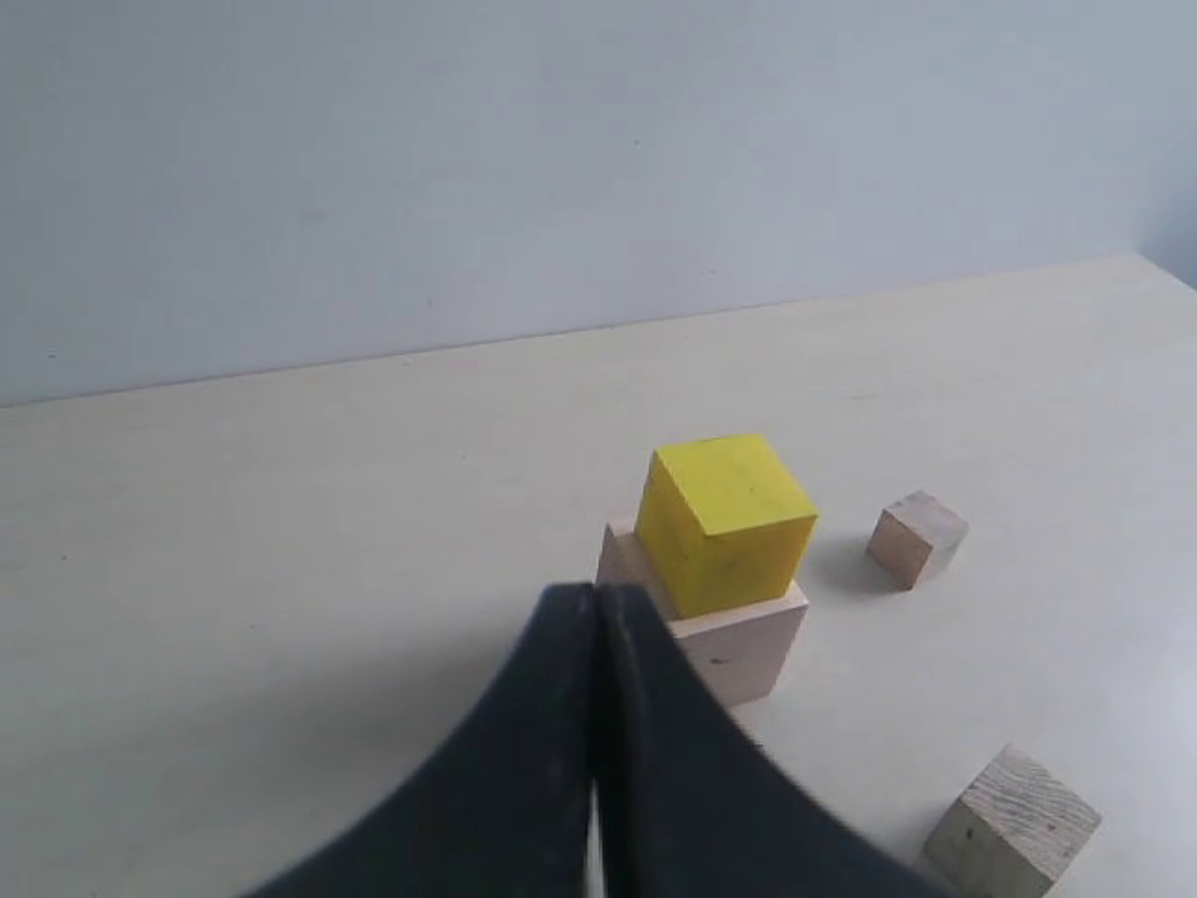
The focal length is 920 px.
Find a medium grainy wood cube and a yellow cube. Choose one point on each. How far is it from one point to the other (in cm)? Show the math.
Medium grainy wood cube: at (917, 541), depth: about 57.5 cm
Yellow cube: at (724, 522), depth: about 41.7 cm
Gap in the image plane: about 14.5 cm
Depth gap = 57.5 - 41.7 = 15.8 cm
Total distance = sqrt(gap in the image plane^2 + depth gap^2) = sqrt(14.5^2 + 15.8^2) = 21.4 cm
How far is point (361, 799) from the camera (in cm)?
43.9
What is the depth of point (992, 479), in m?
0.683
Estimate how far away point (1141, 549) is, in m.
0.640
